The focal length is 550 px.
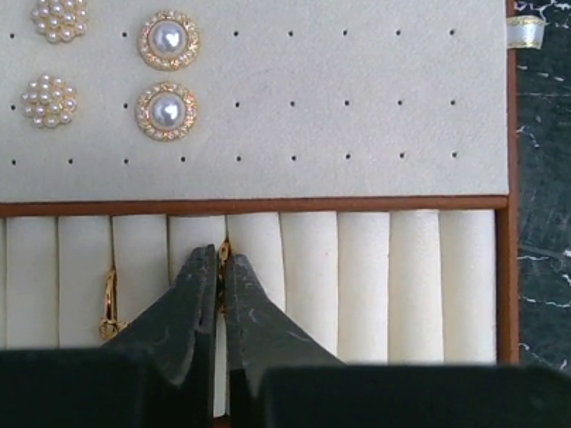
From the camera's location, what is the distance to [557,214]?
0.603ft

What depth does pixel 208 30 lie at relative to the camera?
0.460 ft

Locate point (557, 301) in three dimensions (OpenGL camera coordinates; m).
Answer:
(0.086, -0.028, -0.185)

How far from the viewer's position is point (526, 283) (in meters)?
0.183

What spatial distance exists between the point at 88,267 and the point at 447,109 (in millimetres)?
104

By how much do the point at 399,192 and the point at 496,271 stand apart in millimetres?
37

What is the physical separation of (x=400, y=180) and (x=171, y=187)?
6.1 cm

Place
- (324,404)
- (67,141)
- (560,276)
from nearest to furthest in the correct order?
(324,404)
(67,141)
(560,276)

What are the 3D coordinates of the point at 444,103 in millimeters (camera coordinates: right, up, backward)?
(42, 30, -151)

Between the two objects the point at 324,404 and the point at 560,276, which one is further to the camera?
the point at 560,276

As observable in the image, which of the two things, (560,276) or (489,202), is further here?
(560,276)

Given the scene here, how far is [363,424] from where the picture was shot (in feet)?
0.107

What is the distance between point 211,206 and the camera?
0.143 meters

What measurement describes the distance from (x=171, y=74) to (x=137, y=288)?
0.057m

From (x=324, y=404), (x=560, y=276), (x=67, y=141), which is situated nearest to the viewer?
(x=324, y=404)

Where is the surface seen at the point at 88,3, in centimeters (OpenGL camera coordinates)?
(-5.0, 5.4, -13.5)

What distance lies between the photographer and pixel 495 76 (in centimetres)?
15.4

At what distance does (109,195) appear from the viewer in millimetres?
138

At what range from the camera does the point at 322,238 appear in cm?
14.9

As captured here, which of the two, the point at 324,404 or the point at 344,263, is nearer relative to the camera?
the point at 324,404

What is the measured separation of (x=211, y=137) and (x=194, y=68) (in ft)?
0.060

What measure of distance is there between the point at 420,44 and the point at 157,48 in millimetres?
70

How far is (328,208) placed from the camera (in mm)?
148
